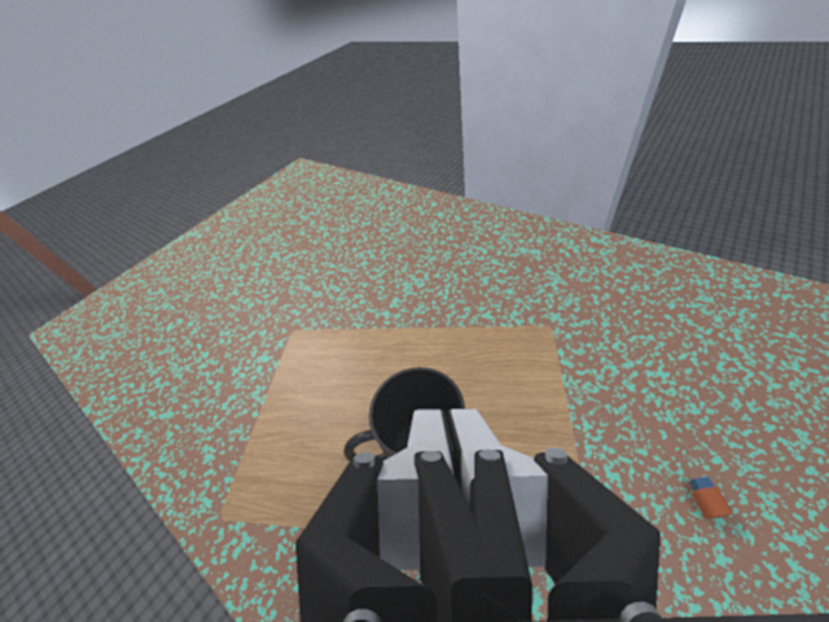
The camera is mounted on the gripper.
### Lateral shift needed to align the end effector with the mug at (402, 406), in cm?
Roughly 2.2cm to the left for the mug at (402, 406).

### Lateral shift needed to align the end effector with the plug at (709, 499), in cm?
Roughly 25.1cm to the right for the plug at (709, 499).

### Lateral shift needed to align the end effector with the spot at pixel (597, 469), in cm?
Roughly 17.7cm to the right for the spot at pixel (597, 469).

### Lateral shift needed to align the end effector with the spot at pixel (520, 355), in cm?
Roughly 12.9cm to the right for the spot at pixel (520, 355).

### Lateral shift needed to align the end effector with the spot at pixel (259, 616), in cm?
Roughly 15.1cm to the left for the spot at pixel (259, 616).

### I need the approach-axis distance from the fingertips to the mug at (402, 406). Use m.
0.253m or so.

